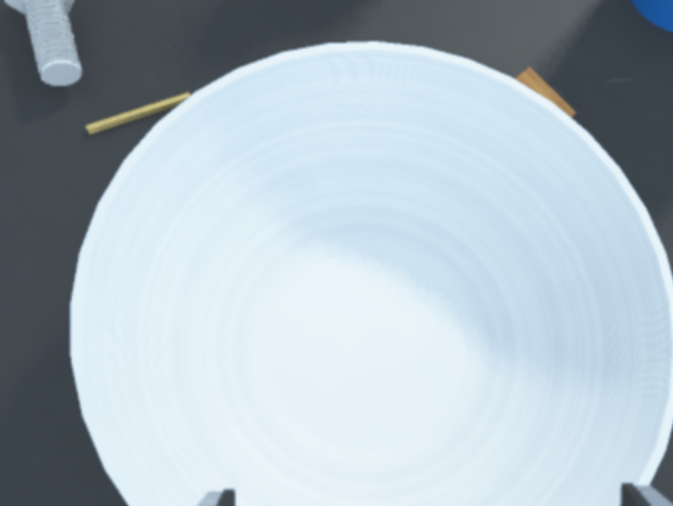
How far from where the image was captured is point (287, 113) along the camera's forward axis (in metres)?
0.264

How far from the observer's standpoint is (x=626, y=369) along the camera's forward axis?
0.780ft

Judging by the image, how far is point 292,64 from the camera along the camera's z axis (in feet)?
0.821

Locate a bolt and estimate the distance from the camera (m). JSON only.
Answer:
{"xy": [46, 12], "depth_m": 0.297}

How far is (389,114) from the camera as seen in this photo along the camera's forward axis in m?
0.272

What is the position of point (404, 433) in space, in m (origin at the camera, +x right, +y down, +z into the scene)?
(0.025, 0.066, 0.265)

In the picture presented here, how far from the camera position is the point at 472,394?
27.1 cm

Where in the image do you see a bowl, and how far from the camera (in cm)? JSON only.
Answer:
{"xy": [377, 335], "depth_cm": 27.7}

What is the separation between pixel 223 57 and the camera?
0.320 meters

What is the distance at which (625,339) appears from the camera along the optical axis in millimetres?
242

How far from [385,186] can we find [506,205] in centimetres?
4.7

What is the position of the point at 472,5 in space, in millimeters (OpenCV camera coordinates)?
(63, -113, 341)

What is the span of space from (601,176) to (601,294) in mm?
41

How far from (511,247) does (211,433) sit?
130 mm

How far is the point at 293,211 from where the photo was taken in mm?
283
